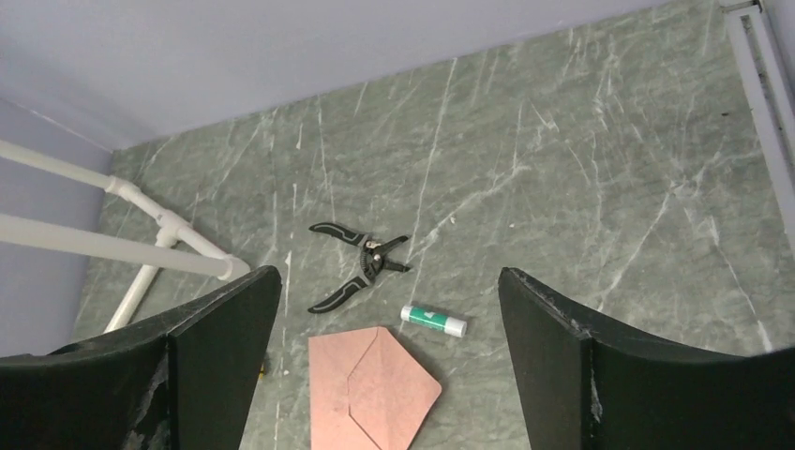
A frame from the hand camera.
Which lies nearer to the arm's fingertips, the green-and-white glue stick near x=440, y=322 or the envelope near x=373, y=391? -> The green-and-white glue stick
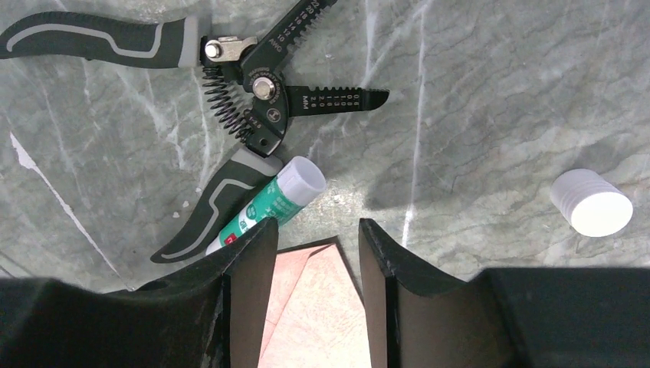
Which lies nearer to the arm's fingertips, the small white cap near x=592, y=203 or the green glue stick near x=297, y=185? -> The green glue stick
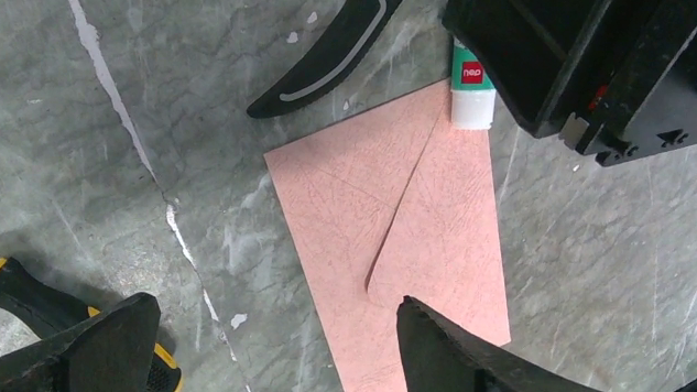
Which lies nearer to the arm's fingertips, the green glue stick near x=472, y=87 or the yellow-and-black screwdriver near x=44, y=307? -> The yellow-and-black screwdriver
